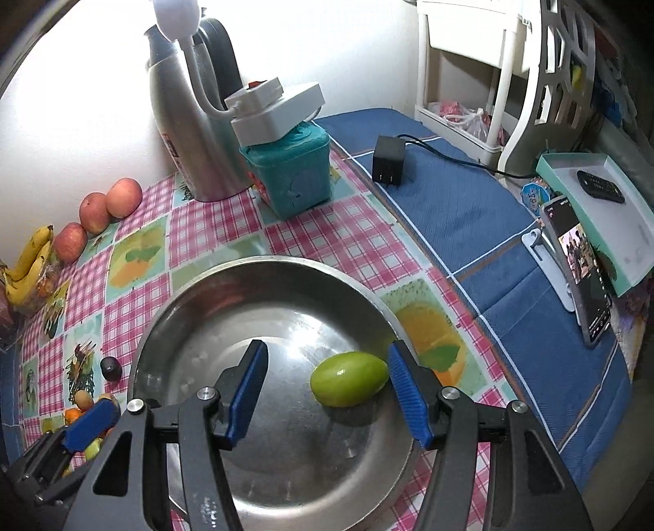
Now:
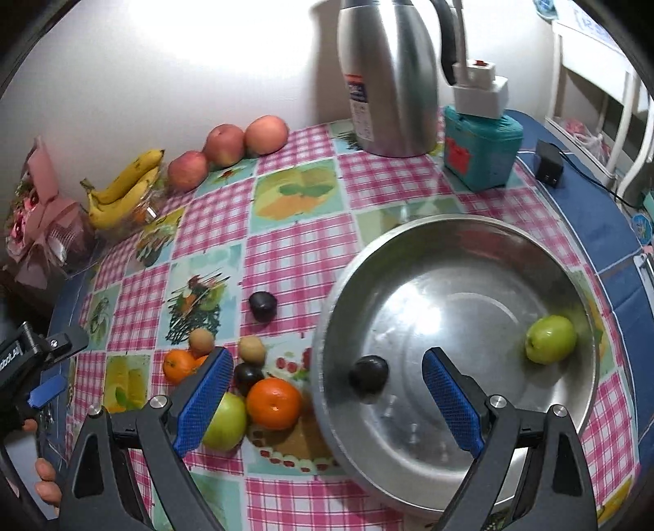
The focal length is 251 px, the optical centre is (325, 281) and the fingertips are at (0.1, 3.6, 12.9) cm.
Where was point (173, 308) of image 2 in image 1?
[69, 374]
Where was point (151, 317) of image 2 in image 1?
[59, 383]
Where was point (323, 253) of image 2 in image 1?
[147, 315]
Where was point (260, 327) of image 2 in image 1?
[114, 385]
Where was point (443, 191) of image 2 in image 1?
[252, 228]
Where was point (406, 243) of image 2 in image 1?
[197, 298]
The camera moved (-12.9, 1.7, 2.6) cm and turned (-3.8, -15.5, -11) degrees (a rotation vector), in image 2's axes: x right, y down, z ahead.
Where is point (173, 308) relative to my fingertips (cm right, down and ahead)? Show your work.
Match in image 1: (69, 374)
Lens distortion: too large to triangulate
Depth ≈ 25.7 cm
Right of the camera ≈ -18.0 cm
Down from the camera ≈ 3.3 cm
Offset = (right, down, depth) - fingertips = (-18.0, 3.3, 25.7) - (0.1, 3.6, 12.9) = (-18.1, -0.3, 12.8) cm
Would the fingertips close on that exact spot? no
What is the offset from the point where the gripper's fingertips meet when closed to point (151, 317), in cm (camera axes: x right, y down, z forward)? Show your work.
Match in image 1: (59, 383)
Lens distortion: too large to triangulate
Depth ≈ 25.9 cm
Right of the camera ≈ -21.9 cm
Down from the camera ≈ 4.7 cm
Offset = (right, down, depth) - fingertips = (-21.9, 4.7, 25.9) - (0.1, 3.6, 12.9) = (-22.0, 1.1, 13.0) cm
Would the fingertips close on that exact spot? no
